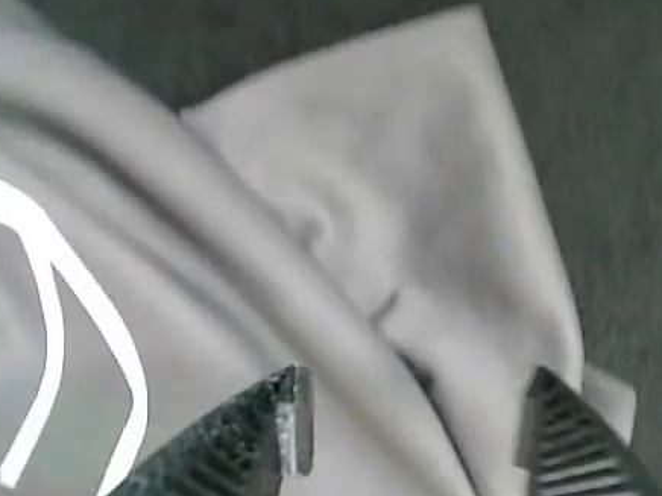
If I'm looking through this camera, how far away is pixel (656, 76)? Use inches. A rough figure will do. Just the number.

6

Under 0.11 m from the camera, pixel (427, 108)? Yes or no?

no

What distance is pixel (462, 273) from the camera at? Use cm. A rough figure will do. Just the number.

16

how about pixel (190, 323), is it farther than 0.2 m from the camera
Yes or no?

no

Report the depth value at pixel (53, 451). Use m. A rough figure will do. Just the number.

0.17

